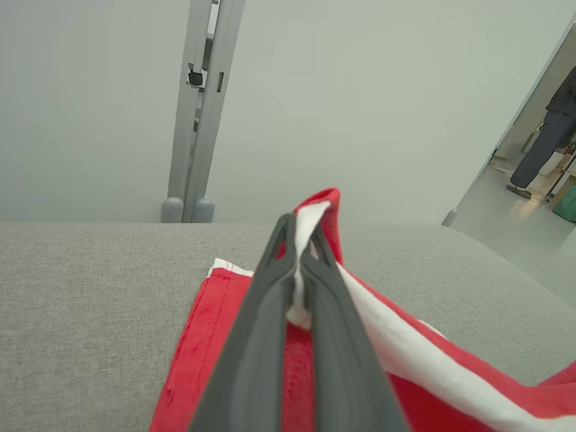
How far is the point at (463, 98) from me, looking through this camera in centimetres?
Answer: 80.2 centimeters
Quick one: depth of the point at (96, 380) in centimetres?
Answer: 17.0 centimeters
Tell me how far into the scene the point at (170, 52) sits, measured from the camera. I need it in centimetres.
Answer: 45.7 centimeters
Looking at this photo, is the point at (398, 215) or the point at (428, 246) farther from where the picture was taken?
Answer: the point at (398, 215)
